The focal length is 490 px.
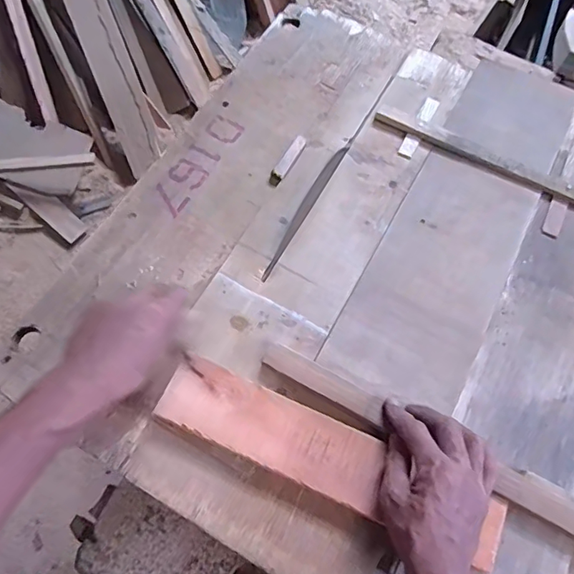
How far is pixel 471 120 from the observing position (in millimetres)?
706

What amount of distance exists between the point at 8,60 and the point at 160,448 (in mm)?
1344

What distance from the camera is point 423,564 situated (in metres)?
0.410

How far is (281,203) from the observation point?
25.58 inches

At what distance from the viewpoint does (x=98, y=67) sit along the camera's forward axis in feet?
4.708

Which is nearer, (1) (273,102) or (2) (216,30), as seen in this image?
(1) (273,102)

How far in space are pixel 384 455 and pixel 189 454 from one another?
201 mm

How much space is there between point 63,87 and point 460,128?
121.9 cm

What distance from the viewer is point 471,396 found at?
55.1 cm

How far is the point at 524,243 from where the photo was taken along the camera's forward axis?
62.9cm

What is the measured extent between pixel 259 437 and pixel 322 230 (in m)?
0.272

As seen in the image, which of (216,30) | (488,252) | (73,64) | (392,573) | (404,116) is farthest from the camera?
(216,30)

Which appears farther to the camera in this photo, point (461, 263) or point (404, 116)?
point (404, 116)

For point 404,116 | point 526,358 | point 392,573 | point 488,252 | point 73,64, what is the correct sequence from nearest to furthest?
point 392,573 → point 526,358 → point 488,252 → point 404,116 → point 73,64

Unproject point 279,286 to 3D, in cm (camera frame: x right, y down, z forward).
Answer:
(-0.9, -0.1, 60.1)

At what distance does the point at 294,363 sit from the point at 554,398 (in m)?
0.289

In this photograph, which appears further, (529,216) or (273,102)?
(273,102)

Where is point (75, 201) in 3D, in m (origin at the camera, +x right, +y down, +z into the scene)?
(-0.641, -0.258, 1.471)

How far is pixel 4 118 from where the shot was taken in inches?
55.11

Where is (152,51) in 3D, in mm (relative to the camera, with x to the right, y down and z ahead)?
(-404, -707, 1461)

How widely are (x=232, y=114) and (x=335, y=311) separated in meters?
0.338

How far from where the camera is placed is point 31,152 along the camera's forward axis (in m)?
1.446

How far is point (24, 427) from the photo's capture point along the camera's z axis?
0.378 m
